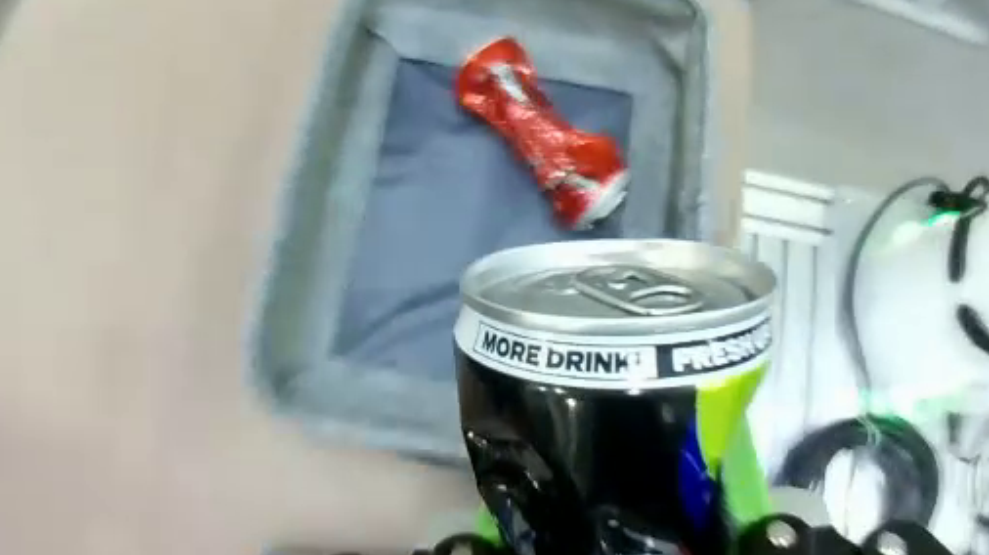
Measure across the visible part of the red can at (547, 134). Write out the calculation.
True size ≈ 12.6 cm
Edge pixels: (477, 52), (612, 211)
Size in the image = √((612 − 477)² + (211 − 52)²) = 209 px
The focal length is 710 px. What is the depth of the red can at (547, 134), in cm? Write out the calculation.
Depth = focal length × true size / size in the image = 710 × 12.6 / 209 = 42.8 cm
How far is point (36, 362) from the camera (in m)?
0.399
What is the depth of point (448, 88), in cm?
45.7
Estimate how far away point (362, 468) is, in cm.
39.6
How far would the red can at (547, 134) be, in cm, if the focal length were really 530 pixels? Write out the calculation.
Depth = focal length × true size / size in the image = 530 × 12.6 / 209 = 32.0 cm
